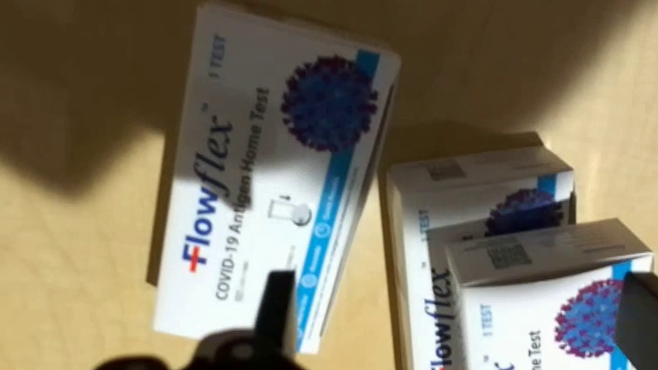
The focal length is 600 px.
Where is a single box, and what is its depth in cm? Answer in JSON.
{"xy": [275, 171], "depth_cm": 20.3}
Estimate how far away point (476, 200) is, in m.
0.22
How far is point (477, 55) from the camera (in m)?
0.22
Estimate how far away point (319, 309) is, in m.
0.23
